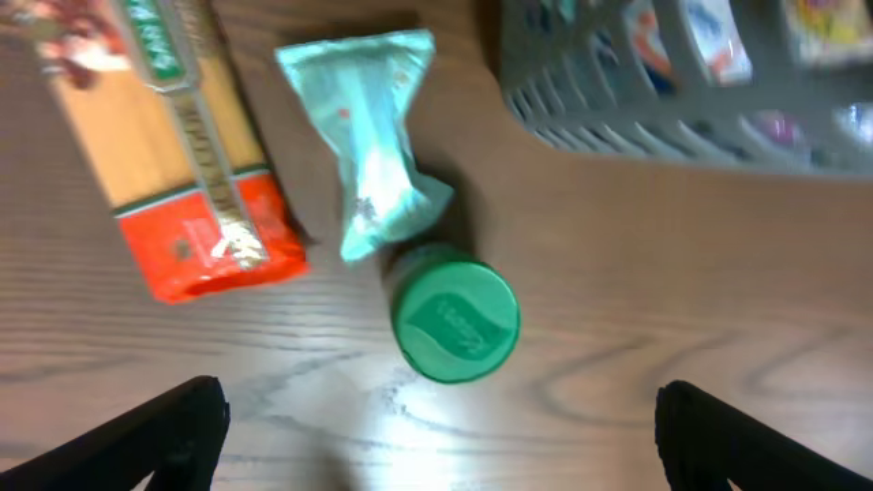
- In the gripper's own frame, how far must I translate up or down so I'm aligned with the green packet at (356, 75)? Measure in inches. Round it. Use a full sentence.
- Move the gripper 2 inches up.
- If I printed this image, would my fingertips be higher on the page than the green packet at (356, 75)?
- No.
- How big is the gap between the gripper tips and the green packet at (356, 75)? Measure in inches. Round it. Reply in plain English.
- Distance from the fingertips to the green packet at (356, 75): 8 inches.
